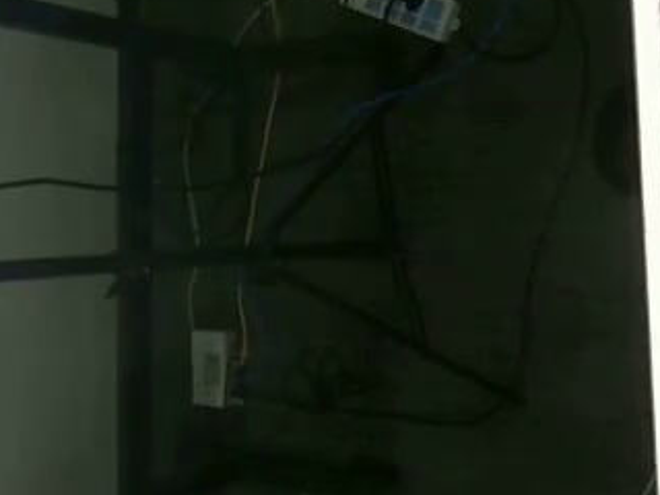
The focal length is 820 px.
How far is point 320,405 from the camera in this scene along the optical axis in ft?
4.369

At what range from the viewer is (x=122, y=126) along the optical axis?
1543 mm

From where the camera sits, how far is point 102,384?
159.5 cm

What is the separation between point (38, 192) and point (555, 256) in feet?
2.881

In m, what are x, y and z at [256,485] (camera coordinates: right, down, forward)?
(-0.117, 0.396, 1.407)

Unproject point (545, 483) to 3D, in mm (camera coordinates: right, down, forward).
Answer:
(305, 334, 1135)

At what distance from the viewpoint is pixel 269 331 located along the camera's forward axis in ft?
4.517

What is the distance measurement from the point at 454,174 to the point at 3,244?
0.750 meters

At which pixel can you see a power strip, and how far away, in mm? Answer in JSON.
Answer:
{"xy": [403, 5], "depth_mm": 1217}

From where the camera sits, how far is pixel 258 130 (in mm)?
1367

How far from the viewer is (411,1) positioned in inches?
47.62

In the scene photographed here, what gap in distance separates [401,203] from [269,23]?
38.0 cm

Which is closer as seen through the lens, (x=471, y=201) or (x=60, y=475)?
(x=471, y=201)

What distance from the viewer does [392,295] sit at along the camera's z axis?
49.25 inches

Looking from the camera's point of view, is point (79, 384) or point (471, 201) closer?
point (471, 201)

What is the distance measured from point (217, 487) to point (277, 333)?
30.0 centimetres

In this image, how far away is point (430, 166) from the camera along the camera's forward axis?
1208mm
